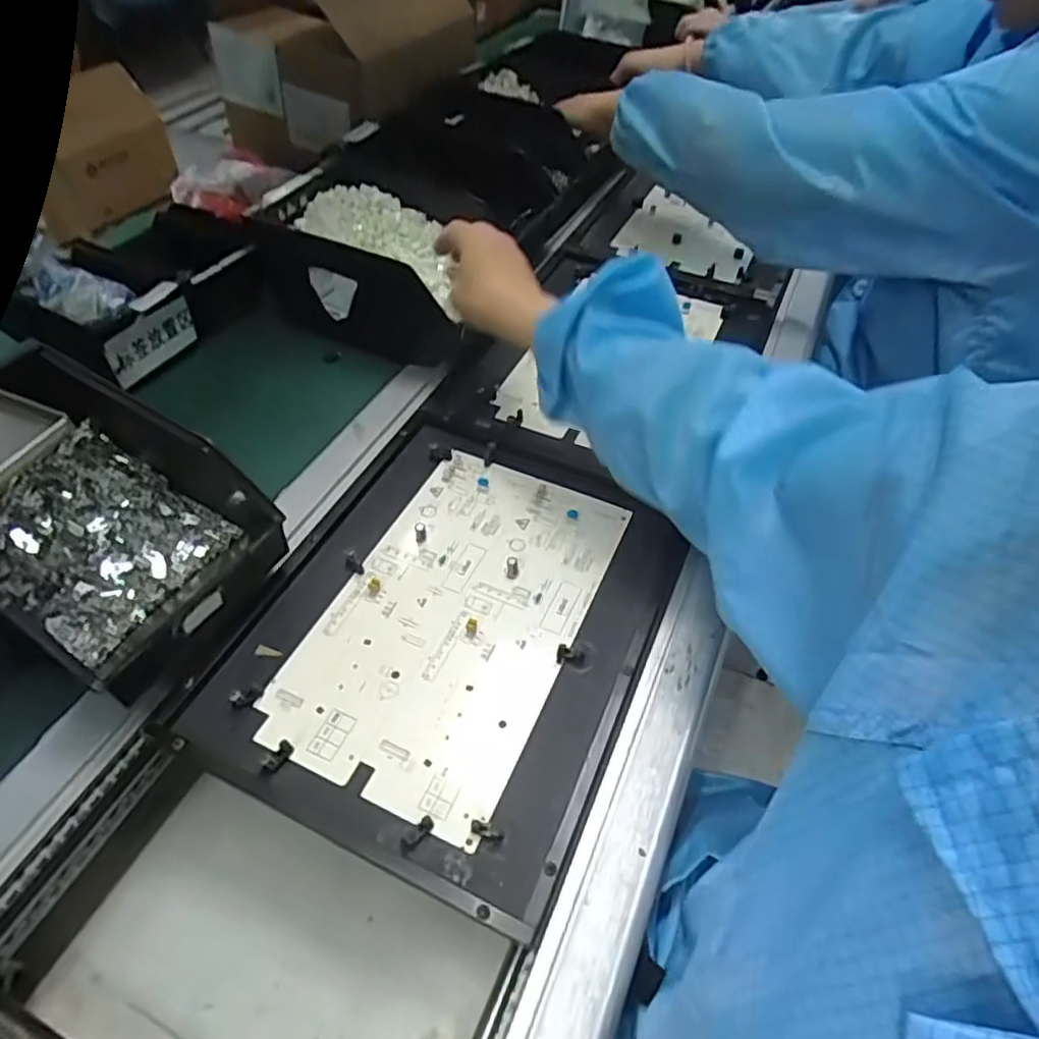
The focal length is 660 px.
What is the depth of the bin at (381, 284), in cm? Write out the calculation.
Edges: (259, 210), (471, 208)
Physical size: about 20.9 cm
Size in pixels = sqrt((471 - 259)^2 + (210 - 208)^2) = 212 px
Depth = focal length * physical size / size in pixels = 660 * 20.9 / 212 = 65.1 cm
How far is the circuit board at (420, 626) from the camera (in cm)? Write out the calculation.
Edges: (518, 470), (367, 800)
Physical size: about 27.2 cm
Size in pixels = sqrt((518 - 367)^2 + (800 - 470)^2) = 363 px
Depth = focal length * physical size / size in pixels = 660 * 27.2 / 363 = 49.5 cm
